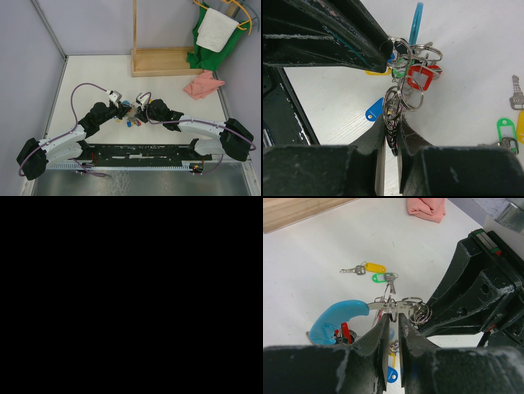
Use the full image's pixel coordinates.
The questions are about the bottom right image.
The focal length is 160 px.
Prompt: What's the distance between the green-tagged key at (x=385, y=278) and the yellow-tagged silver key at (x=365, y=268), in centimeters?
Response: 5 cm

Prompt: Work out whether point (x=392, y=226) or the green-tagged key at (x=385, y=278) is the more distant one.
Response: point (x=392, y=226)

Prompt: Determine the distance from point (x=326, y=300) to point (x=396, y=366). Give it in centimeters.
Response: 17 cm

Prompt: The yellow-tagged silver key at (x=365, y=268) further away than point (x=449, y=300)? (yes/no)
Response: yes

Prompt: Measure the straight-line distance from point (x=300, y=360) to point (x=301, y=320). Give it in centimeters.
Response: 28 cm

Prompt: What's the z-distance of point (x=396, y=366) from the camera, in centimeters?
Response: 28 cm

